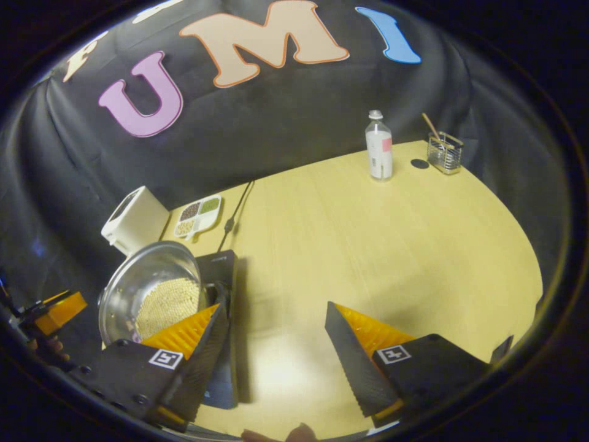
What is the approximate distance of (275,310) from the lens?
1.009 ft

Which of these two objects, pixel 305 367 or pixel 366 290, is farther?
pixel 366 290

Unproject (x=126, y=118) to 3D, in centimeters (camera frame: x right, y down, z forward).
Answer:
(-47.3, -35.3, 33.5)

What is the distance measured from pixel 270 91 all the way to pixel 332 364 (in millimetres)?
662

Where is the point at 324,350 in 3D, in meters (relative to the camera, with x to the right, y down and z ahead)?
(0.052, 0.220, 0.237)

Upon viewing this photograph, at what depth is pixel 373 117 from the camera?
353mm

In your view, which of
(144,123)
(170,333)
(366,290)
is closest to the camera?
(170,333)

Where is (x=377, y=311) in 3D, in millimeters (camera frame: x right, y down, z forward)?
(134, 158, 261)

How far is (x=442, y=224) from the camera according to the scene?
32.9 centimetres

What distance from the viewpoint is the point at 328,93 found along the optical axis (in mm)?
425

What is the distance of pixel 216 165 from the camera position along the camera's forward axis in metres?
0.557

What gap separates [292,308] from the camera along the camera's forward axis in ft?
0.998

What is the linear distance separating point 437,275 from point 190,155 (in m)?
0.696

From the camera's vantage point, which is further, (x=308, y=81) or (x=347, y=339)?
(x=308, y=81)

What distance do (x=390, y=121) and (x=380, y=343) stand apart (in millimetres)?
658

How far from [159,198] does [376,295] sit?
0.749m

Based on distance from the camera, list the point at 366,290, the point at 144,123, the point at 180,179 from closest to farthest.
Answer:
the point at 366,290 < the point at 144,123 < the point at 180,179

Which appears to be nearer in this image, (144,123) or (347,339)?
(347,339)

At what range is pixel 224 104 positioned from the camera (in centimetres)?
41.4

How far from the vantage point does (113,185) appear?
49.1 centimetres

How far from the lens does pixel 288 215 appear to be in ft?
1.553

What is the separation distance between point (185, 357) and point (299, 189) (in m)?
0.504

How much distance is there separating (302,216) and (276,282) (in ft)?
0.608
